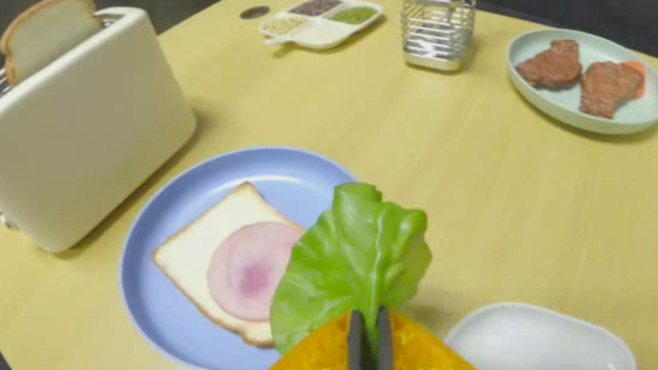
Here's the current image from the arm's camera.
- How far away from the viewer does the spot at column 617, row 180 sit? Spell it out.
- twelve inches
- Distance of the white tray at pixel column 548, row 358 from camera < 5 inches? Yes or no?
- no
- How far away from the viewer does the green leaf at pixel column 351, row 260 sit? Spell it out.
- six inches
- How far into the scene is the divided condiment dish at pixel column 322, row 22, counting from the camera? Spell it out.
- twenty-two inches
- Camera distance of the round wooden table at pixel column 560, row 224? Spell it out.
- eleven inches
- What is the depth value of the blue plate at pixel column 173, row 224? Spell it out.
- thirteen inches
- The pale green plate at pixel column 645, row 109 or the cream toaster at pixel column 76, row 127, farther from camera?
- the pale green plate
